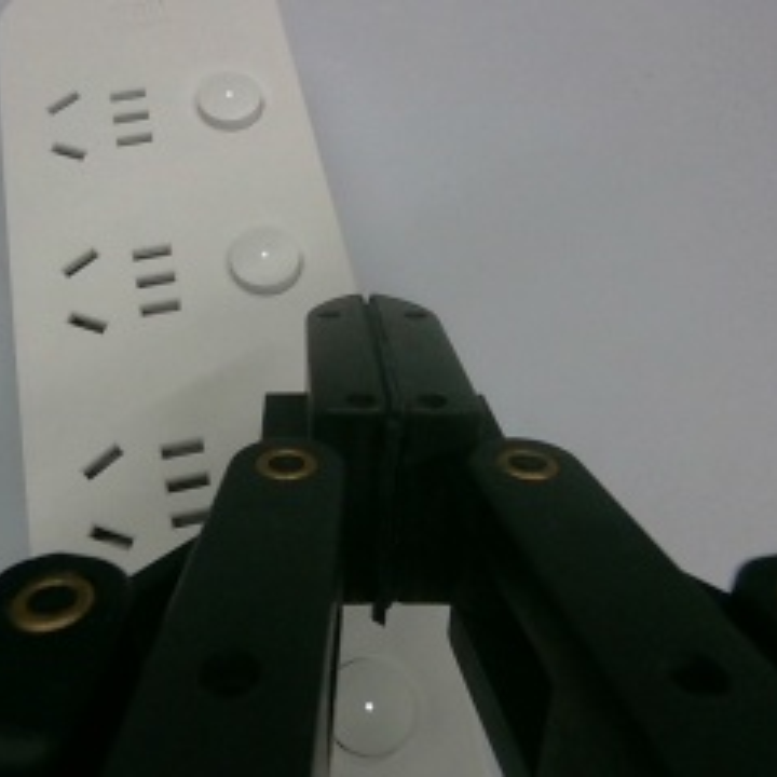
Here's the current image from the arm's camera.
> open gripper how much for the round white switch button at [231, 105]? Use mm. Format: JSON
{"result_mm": 14}
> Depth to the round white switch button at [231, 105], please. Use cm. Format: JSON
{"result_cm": 15.6}
